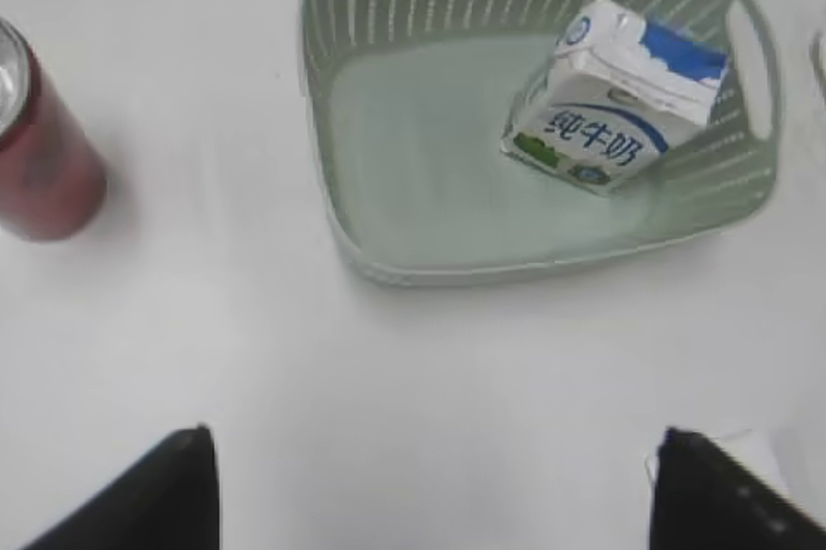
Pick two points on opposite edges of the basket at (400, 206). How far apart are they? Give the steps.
Real span: about 27.0 cm
Edges: (311, 127), (777, 65)
Span in pixels = sqrt((777 - 311)^2 + (127 - 65)^2) = 470 px
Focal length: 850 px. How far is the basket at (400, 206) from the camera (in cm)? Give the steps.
Distance = focal length * real span / span in pixels = 850 * 27.0 / 470 = 48.8 cm
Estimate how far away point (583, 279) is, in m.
0.452
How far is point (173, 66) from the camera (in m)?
0.441
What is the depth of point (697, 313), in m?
0.457
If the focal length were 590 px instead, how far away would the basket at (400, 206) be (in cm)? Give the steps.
Distance = focal length * real span / span in pixels = 590 * 27.0 / 470 = 33.9 cm
